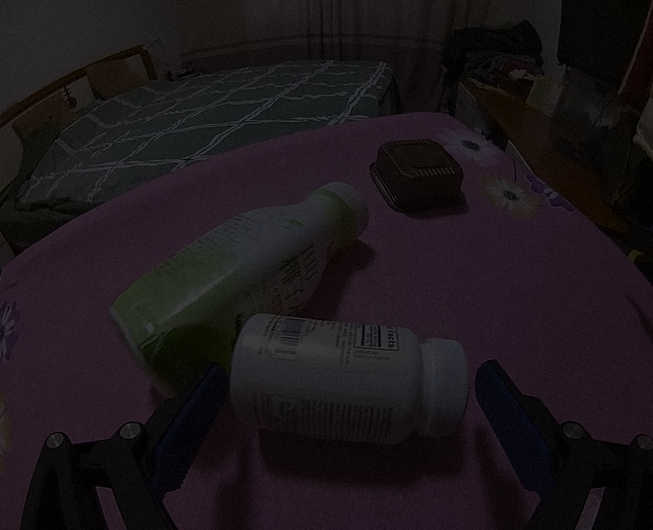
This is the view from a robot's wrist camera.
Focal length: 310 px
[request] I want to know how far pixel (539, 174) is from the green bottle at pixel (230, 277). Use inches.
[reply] ~33.8 inches
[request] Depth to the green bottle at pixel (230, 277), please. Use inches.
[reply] ~4.6 inches
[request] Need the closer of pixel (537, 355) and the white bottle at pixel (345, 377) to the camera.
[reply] The white bottle at pixel (345, 377)
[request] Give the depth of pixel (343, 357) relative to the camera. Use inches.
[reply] ~3.8 inches
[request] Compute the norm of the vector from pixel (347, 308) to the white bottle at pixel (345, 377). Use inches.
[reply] ~2.9 inches
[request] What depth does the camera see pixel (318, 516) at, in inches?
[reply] ~3.6 inches
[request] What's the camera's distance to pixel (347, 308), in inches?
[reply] ~6.5 inches
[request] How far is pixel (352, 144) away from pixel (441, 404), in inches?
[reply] ~10.0 inches
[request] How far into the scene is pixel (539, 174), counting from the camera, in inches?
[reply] ~26.1 inches
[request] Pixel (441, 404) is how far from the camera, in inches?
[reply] ~3.5 inches
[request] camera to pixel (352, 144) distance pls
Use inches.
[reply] ~11.1 inches
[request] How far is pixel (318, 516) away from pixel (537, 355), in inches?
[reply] ~5.4 inches
